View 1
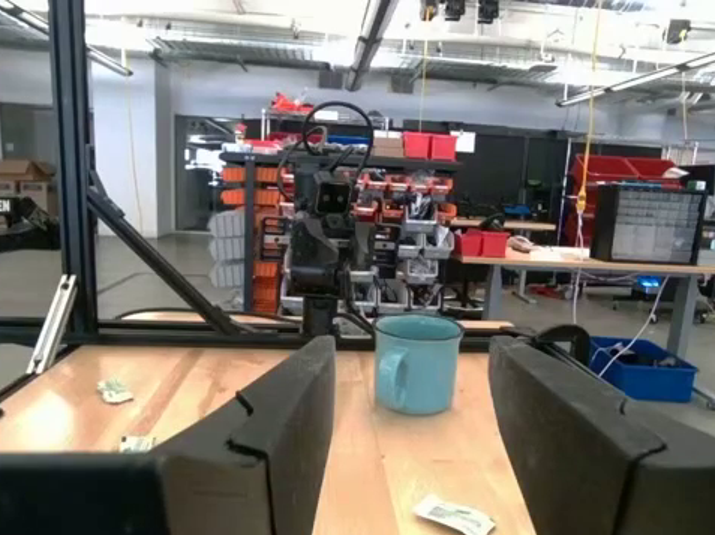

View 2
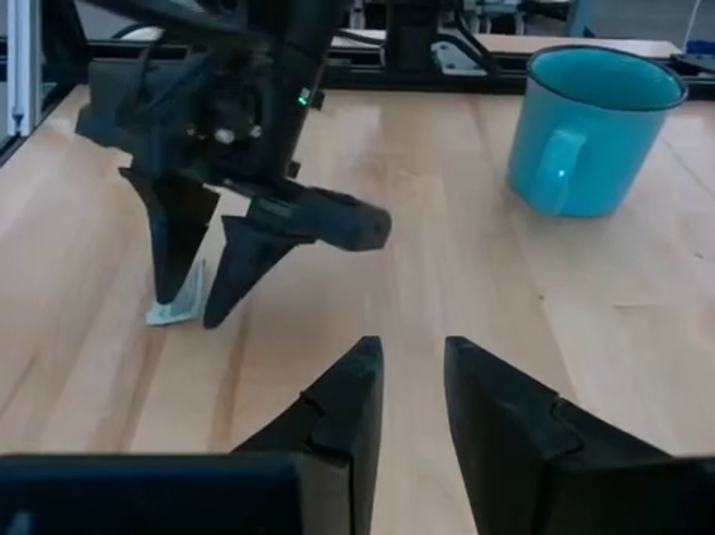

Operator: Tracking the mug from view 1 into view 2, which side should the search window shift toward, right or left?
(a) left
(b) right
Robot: b
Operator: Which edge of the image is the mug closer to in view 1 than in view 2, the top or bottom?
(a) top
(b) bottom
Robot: b
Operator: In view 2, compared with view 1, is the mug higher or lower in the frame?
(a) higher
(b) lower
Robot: a
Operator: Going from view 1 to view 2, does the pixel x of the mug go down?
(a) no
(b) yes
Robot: a
